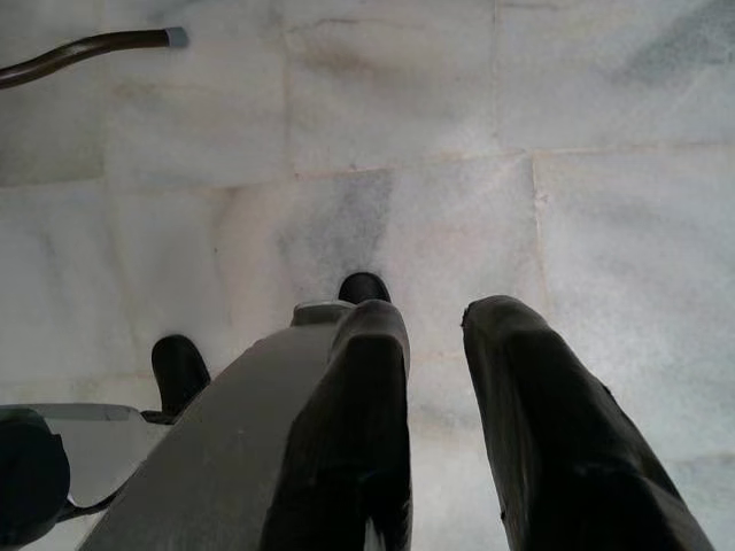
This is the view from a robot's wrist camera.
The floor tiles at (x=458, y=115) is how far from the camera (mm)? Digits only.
617
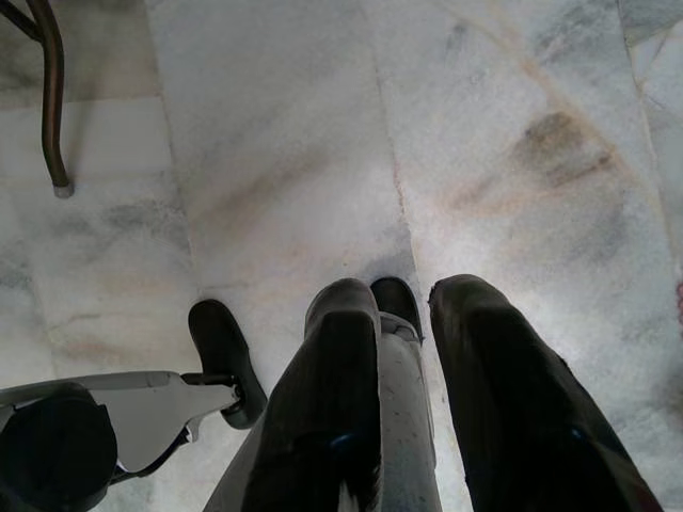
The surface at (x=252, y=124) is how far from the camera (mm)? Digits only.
641
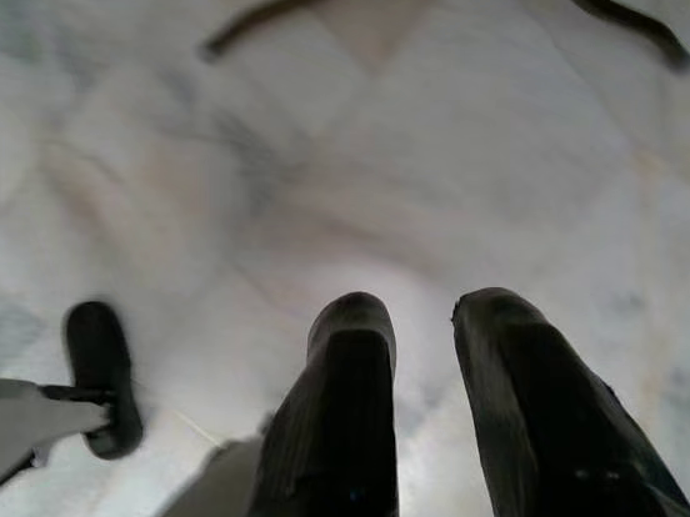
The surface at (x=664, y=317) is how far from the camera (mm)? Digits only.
658
